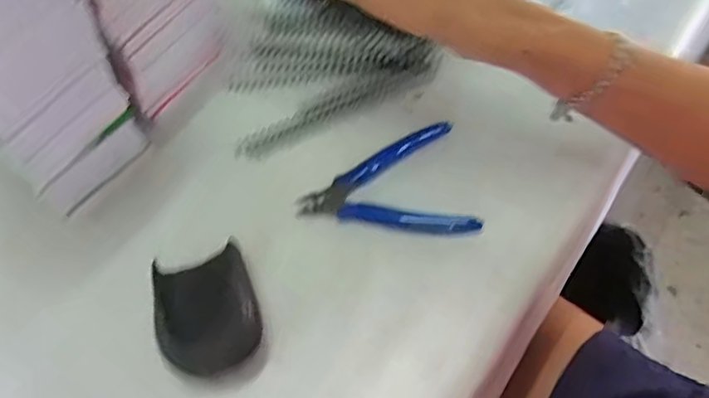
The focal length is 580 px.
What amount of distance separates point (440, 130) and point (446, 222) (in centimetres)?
7.8

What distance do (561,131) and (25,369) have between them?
1.261 feet

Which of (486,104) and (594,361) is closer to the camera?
(486,104)

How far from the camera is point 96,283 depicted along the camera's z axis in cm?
38.8

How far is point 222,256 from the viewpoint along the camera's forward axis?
1.225 feet

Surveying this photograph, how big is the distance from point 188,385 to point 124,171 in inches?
6.87

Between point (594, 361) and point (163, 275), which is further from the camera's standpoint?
point (594, 361)

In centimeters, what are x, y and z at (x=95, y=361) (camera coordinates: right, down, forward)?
(-15.9, 9.9, 35.6)

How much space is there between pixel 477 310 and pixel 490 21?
176mm

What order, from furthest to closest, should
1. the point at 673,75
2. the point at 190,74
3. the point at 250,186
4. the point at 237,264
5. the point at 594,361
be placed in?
the point at 594,361 > the point at 190,74 > the point at 250,186 > the point at 237,264 > the point at 673,75

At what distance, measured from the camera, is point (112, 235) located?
405mm

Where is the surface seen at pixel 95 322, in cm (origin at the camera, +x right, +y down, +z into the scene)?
(-16.5, 7.9, 37.1)

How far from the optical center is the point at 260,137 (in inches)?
17.36

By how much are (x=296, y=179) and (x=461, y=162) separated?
0.387 feet

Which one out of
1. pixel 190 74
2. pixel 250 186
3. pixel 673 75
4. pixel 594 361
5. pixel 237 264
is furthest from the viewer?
pixel 594 361

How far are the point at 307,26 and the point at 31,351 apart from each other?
31.5cm

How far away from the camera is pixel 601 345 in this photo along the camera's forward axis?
0.530m

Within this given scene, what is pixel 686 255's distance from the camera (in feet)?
3.629

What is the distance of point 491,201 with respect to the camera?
15.63 inches

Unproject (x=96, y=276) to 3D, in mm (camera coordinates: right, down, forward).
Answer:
(-173, 52, 390)

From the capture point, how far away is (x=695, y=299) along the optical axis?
3.613ft

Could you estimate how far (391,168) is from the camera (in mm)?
412
